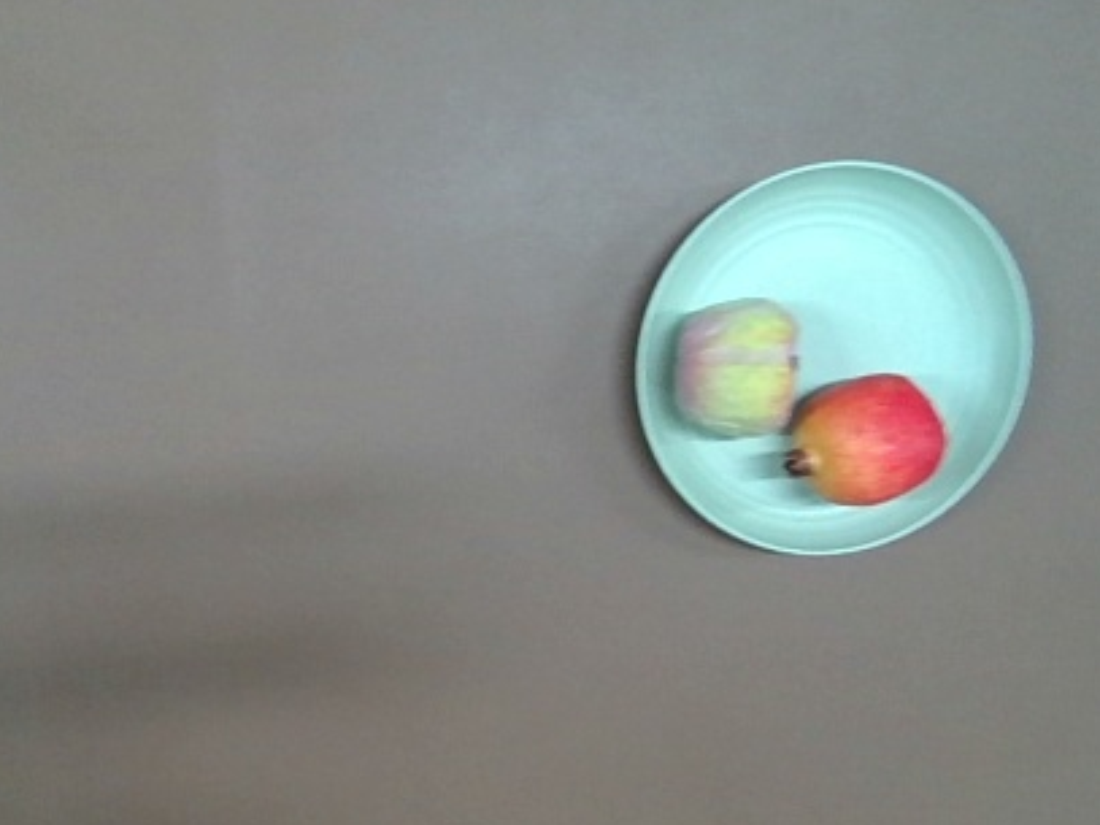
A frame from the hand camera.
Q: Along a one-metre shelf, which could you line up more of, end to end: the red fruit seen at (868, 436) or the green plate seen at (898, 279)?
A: the red fruit
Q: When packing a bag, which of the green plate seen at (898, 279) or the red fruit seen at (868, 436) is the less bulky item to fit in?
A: the red fruit
